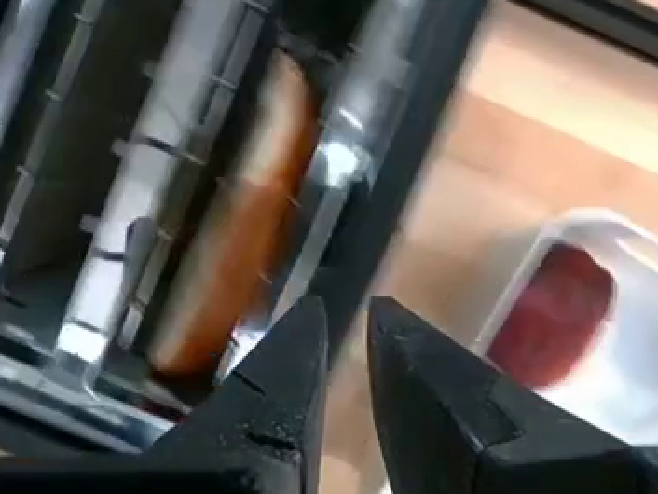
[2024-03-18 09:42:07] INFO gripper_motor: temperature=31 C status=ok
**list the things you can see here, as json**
["slice of bread", "toaster", "white container", "red object", "wooden surface", "black gripper fingers"]

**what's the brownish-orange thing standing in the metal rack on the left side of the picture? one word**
bread

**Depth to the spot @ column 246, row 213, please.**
16.5 cm

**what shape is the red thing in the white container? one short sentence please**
it's a rounded, roughly oval shape.

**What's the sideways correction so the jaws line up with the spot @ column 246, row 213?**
left: 2.5 cm

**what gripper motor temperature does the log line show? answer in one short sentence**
the log shows the gripper motor at 31 c.

